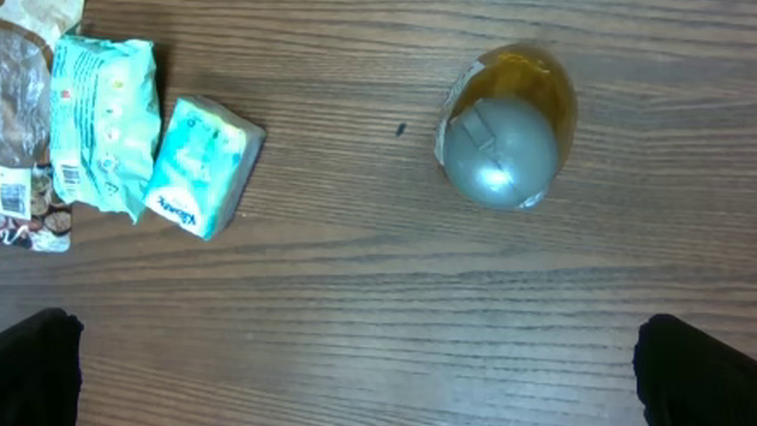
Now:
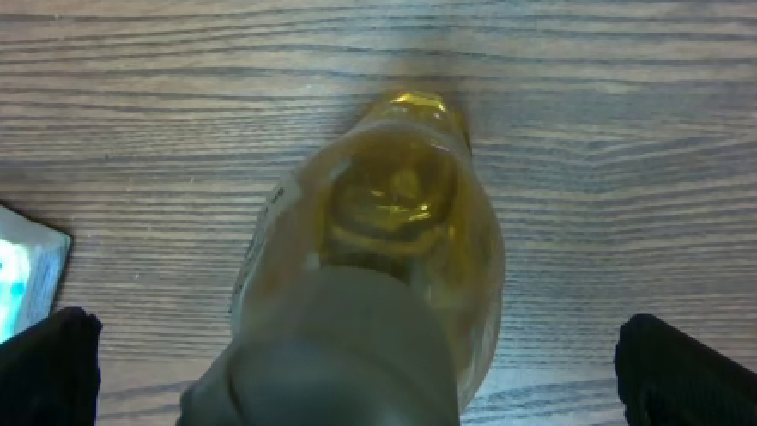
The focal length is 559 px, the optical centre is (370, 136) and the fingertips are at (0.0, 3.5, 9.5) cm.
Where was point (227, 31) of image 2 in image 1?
out of view
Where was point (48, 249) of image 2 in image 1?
[254, 137]
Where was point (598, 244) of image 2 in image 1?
[639, 168]
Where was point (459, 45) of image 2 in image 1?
[553, 19]
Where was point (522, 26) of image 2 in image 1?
[600, 9]
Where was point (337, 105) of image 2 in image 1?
[463, 55]
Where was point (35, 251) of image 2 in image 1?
[248, 135]
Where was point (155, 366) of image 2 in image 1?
[311, 228]
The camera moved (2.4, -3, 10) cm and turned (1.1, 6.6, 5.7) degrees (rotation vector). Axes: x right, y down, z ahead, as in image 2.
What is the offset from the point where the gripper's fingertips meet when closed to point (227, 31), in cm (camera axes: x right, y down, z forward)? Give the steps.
Same point in image 1: out of view, so can't triangulate
Depth ≈ 21.6 cm
Right of the camera = (x − centre x) × depth ÷ focal length = (227 − 370) × 21.6 ÷ 559 = -5.5 cm
Down from the camera = (y − centre y) × depth ÷ focal length = (31 − 136) × 21.6 ÷ 559 = -4.1 cm
Offset = (right, down, depth) − fingertips = (-5.5, -4.1, 21.6) − (0.0, 3.5, 9.5) = (-5.5, -7.6, 12.1) cm
If I closed now, would that point be between the fingertips? no
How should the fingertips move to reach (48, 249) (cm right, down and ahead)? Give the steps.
Same point in image 1: (254, 137)
Lens distortion: small
With the camera's turn undone = (254, 137) rotated by (-1.1, -6.6, -5.7) degrees = (186, 163)
Disparity in x = 186 − 48 = 138 px
Pixels from centre = 186 − 370 = -184 px
Depth = (focal length × move right − pixels from centre × move ahead) ÷ disparity = (559 × 2.4 − (-184) × 10) ÷ 138 = (1341.6 − (-1840)) ÷ 138 = 3181.6 ÷ 138 = 23.1 cm
Right of the camera ≈ -13.5 cm
Down from the camera ≈ 4.7 cm
Offset = (right, down, depth) − fingertips = (-13.5, 4.7, 23.1) − (0.0, 3.5, 9.5) = (-13.5, 1.2, 13.6) cm
If I closed now, would that point be between the fingertips? no
